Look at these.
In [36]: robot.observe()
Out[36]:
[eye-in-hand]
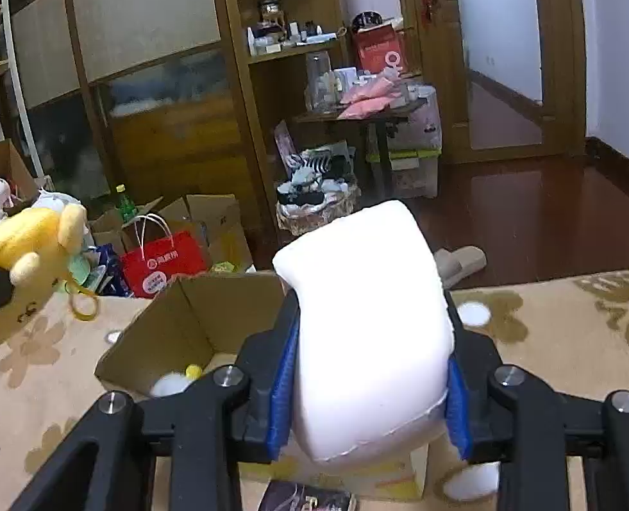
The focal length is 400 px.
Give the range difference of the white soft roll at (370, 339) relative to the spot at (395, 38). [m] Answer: -1.350 meters
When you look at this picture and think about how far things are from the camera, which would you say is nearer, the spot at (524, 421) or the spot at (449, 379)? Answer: the spot at (524, 421)
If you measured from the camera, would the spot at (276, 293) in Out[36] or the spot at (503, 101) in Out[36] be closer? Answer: the spot at (276, 293) in Out[36]
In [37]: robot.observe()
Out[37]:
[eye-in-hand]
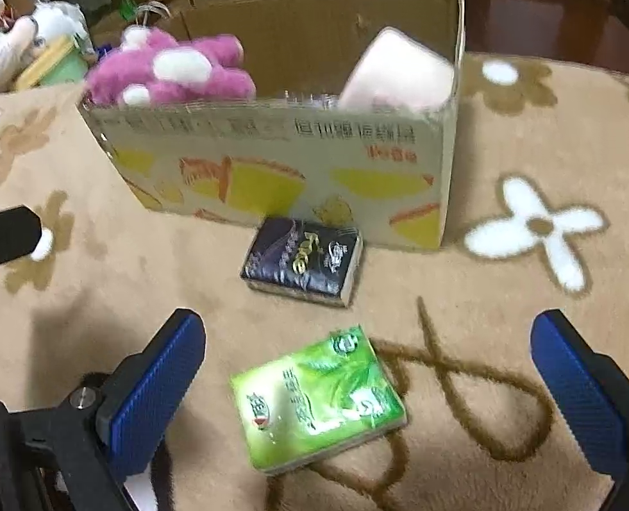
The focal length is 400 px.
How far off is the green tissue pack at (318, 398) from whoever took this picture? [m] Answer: 0.173 meters
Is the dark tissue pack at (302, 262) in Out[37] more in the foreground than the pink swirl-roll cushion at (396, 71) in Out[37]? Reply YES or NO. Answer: NO
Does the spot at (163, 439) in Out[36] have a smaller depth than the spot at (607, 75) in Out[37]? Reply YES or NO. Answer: YES
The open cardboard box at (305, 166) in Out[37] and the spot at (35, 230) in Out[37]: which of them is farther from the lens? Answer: the open cardboard box at (305, 166) in Out[37]
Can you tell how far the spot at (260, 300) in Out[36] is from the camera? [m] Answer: 0.364 meters
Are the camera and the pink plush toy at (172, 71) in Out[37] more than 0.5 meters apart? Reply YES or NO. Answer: NO
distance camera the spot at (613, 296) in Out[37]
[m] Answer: 0.189 meters
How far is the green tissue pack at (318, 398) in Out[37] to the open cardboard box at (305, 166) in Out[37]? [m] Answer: 0.116 meters
